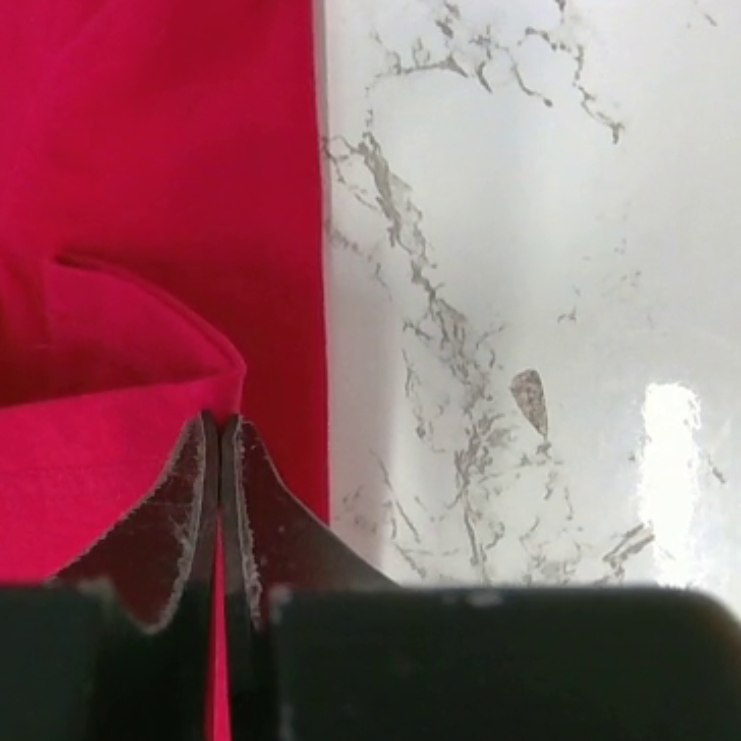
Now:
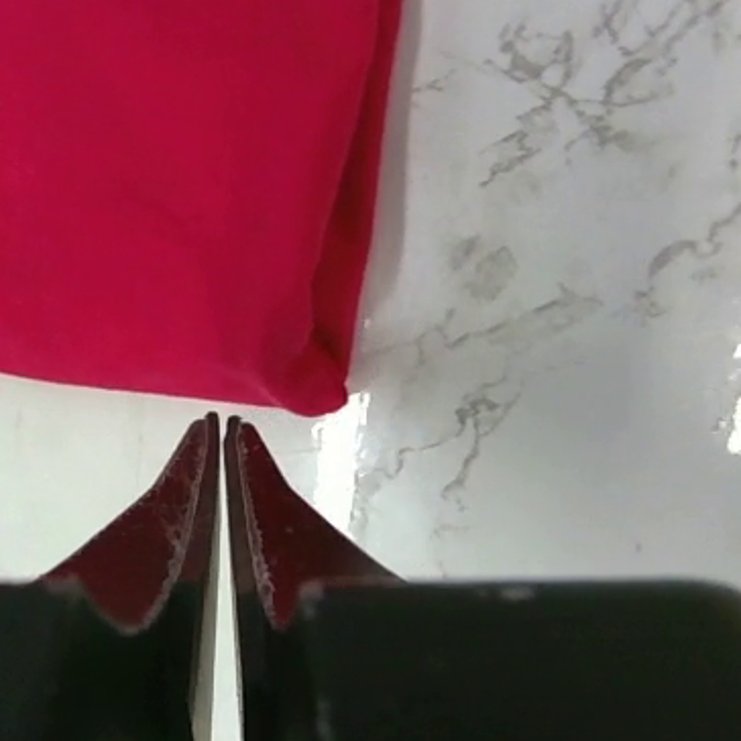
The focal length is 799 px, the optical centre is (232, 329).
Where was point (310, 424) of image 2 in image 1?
out of view
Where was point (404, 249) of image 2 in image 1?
out of view
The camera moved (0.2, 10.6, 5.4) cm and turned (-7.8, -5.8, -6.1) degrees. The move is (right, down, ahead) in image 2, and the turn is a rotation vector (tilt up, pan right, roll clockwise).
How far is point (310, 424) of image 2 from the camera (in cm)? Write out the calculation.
In image 1: out of view, so can't triangulate
Estimated depth ~ 18.6 cm
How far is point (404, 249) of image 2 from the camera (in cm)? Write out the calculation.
In image 1: out of view, so can't triangulate
Estimated depth ~ 16.8 cm
